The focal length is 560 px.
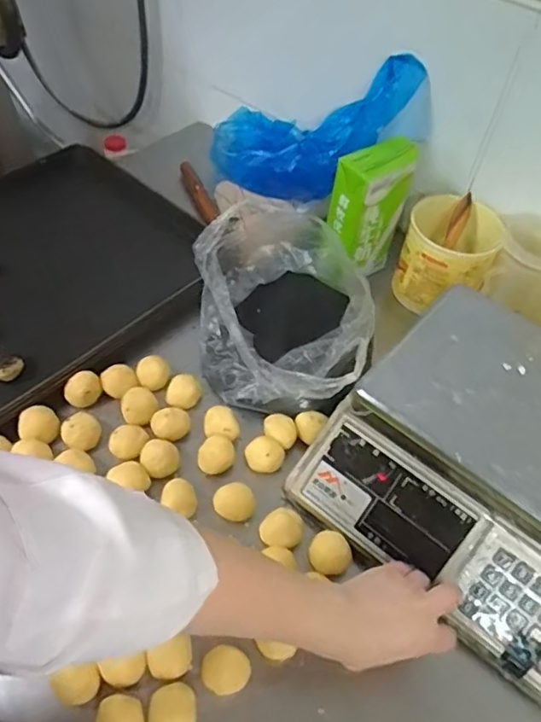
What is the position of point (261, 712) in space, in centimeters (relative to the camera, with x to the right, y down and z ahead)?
(-0.8, 32.1, 51.5)

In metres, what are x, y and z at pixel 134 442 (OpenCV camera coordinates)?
(-0.156, 0.093, 0.646)

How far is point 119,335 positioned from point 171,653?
37.7cm

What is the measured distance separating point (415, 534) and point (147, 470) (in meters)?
0.294

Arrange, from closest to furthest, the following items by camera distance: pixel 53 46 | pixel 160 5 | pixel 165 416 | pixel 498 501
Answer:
pixel 498 501, pixel 165 416, pixel 160 5, pixel 53 46

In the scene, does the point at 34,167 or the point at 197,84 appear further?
the point at 197,84

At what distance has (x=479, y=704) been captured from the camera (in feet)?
1.737

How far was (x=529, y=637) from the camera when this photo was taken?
523 millimetres

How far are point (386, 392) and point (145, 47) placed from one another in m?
0.917

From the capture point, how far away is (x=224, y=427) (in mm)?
660

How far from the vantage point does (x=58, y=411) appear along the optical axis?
683 millimetres

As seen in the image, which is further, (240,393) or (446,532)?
(240,393)

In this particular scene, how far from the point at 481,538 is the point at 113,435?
406 millimetres

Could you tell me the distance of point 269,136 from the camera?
0.939m

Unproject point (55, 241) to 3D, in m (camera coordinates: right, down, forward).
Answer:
(-0.315, -0.176, 0.829)

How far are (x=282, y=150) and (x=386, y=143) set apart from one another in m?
0.232

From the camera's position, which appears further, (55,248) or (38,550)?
(55,248)

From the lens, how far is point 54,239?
2.715ft

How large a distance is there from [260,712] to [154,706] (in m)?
0.097

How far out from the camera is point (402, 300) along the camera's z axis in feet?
2.701

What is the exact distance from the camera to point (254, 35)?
1059 mm

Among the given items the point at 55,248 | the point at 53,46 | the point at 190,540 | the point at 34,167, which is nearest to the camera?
the point at 190,540

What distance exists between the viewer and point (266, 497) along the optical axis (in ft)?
2.155
